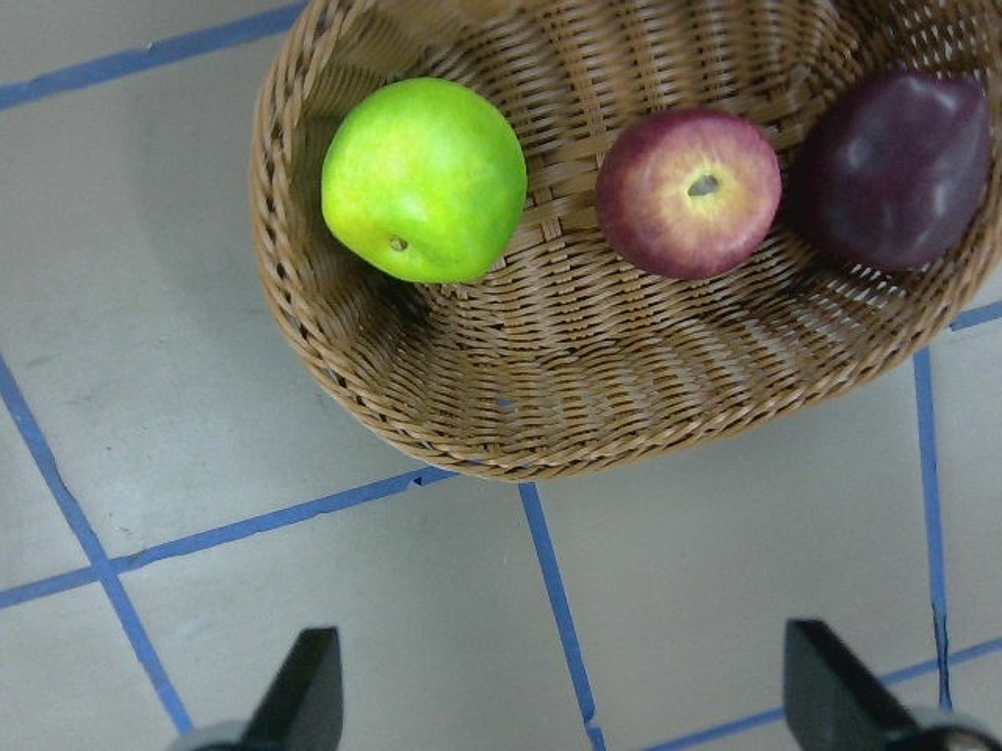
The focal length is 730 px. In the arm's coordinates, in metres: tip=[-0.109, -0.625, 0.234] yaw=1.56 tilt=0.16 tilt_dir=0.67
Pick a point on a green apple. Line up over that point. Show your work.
Green apple: pixel (423, 179)
Spot straight below the gripper: (486, 401)
Gap right in the picture ~ -0.025 m
Gap up in the picture ~ 0.102 m
Picture right, in the arm's axes = (cos(yaw), sin(yaw)) = (cos(1.56), sin(1.56)) = (0.011, 1.000)
Picture up, in the arm's axes = (-sin(yaw), cos(yaw)) = (-1.000, 0.011)
Move = gap right * picture right + gap up * picture up = -0.025 * (0.011, 1.000) + 0.102 * (-1.000, 0.011) = (-0.102, -0.024) m
Target = tip + move = (-0.109, -0.625) + (-0.102, -0.024) = (-0.211, -0.649) m
Distance to move = sqrt((-0.102)**2 + (-0.024)**2) = 0.105 m
Already lined up (within 0.02 m)? 0.105 >= 0.02, so no
